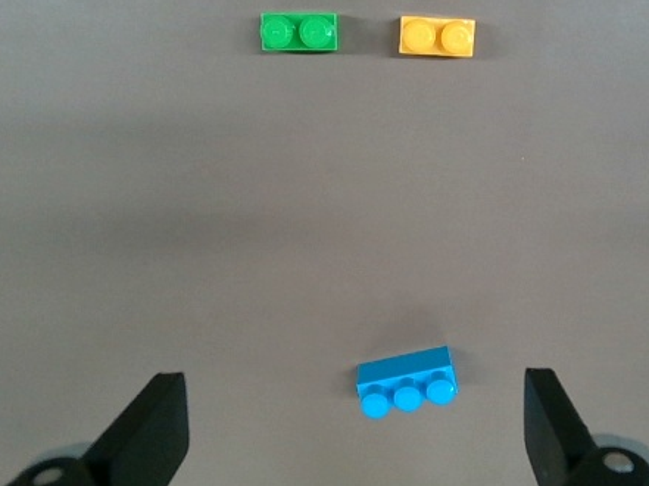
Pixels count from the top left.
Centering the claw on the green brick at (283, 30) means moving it 8.1 cm to the left and 14.5 cm up.
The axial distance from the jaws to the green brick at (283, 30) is 31.3 cm.
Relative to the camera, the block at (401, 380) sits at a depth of 54.6 cm.
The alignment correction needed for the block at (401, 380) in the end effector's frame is 1.6 cm to the right and 17.7 cm down.
